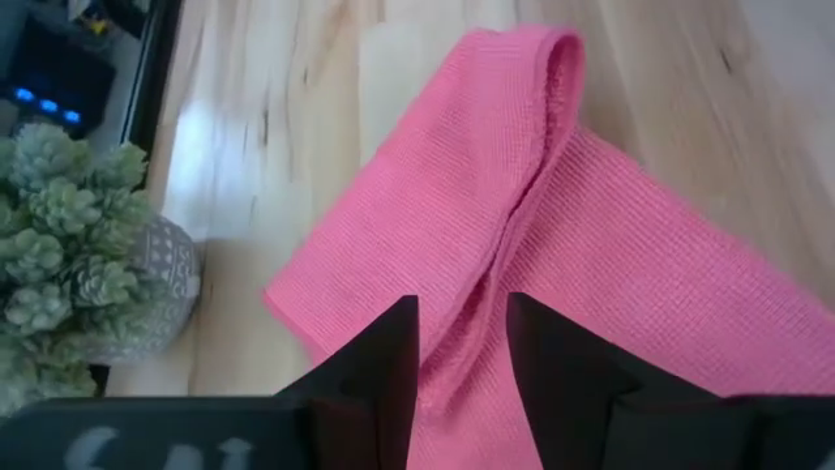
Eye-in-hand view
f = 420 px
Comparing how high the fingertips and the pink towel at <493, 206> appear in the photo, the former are lower.
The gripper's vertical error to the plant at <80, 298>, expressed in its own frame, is 30 mm down.
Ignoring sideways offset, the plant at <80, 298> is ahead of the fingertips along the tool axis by 63 mm.
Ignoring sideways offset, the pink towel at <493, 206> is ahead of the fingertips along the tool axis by 54 mm.
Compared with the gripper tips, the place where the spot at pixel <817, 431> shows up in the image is lower.
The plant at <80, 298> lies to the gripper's left.
